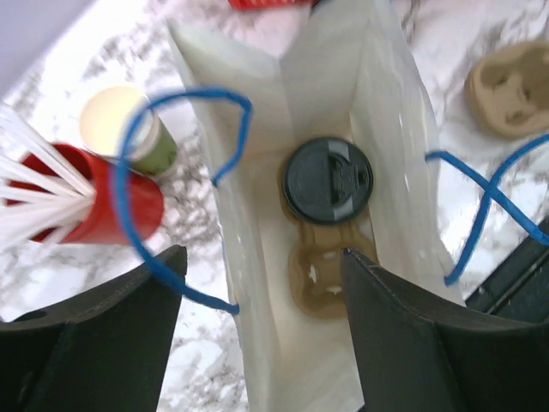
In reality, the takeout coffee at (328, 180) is 8.7 cm wide.
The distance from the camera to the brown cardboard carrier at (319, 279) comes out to 43.7 cm.
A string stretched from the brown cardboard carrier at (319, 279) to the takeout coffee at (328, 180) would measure 16.3 cm.
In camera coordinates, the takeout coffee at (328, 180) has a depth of 32.6 cm.
